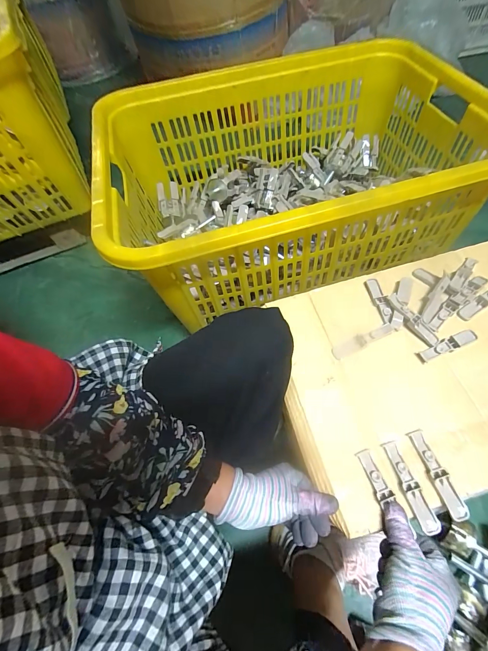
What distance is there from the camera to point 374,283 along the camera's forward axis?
1.615ft

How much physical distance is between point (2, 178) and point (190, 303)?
573mm

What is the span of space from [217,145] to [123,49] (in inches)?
42.69

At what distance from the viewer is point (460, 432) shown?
14.58 inches

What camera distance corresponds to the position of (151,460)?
0.307 metres

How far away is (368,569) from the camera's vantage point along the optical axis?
1.559ft

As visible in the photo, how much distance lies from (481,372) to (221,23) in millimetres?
1280

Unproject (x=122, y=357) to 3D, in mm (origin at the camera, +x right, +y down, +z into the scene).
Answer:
(-151, 40, 394)

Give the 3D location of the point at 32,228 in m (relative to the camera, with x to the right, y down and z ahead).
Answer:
(-0.586, -0.272, 0.892)

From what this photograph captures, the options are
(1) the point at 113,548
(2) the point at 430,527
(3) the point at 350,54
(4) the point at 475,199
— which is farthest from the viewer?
(3) the point at 350,54

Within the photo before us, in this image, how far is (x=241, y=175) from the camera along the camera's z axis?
88.2 cm

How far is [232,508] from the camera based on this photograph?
0.331 m

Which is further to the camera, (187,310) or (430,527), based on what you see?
(187,310)

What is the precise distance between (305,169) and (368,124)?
0.275 meters

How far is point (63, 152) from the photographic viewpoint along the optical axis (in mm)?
811

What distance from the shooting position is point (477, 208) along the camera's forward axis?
1.932ft

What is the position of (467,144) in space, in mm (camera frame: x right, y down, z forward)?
(509, -408, 628)

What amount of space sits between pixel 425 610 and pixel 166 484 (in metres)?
0.255

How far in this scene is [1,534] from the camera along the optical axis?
0.180m

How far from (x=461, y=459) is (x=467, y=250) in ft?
1.196

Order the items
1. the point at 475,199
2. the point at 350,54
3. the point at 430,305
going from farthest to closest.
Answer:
the point at 350,54, the point at 475,199, the point at 430,305

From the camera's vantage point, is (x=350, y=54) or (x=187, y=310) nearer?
(x=187, y=310)
